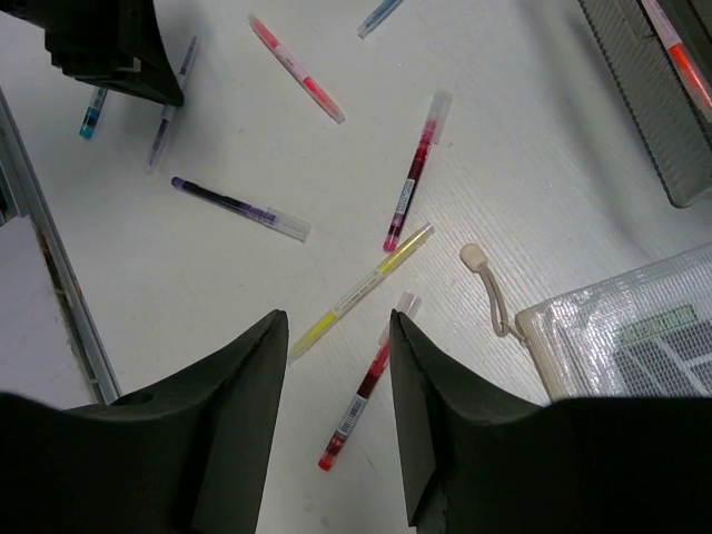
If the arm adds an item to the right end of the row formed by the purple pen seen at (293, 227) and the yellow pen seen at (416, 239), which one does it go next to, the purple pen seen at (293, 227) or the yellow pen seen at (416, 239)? The yellow pen.
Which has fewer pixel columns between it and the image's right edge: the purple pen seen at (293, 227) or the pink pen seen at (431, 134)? The pink pen.
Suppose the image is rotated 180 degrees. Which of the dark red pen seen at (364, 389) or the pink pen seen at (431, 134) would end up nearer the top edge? The dark red pen.
